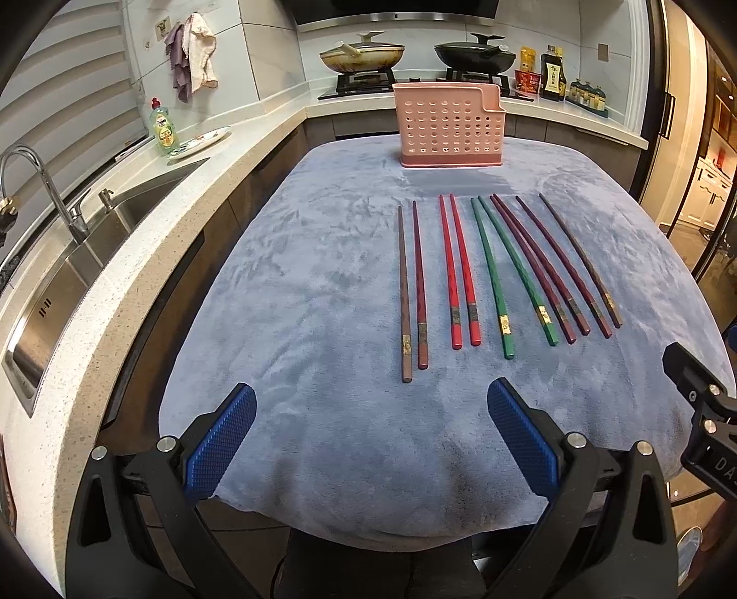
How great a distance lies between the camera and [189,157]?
1.788 feet

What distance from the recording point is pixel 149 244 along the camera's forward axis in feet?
0.88

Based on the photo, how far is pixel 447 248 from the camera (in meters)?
0.29

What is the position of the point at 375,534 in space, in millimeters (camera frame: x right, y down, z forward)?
(4, 151, 135)

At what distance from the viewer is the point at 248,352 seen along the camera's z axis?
23.9 cm

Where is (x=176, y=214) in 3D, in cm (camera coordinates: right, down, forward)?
(-26.4, -11.6, 31.0)

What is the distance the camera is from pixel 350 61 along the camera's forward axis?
72.2 cm

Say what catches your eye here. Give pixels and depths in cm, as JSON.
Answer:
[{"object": "pink holder", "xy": [449, 125], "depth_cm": 38.1}, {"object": "chopsticks", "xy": [466, 277], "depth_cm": 26.1}]

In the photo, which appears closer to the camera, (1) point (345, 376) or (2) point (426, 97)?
(1) point (345, 376)

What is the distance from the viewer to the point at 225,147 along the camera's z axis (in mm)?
515

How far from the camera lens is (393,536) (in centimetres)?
13.3

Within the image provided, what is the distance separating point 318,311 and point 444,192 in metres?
0.25

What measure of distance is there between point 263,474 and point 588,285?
34.8 cm

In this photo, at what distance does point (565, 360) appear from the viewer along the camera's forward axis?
0.19 metres

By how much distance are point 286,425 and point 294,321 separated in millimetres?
98

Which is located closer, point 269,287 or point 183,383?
point 183,383

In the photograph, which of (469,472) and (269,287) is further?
(269,287)

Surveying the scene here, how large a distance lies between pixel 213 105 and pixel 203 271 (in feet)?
2.45
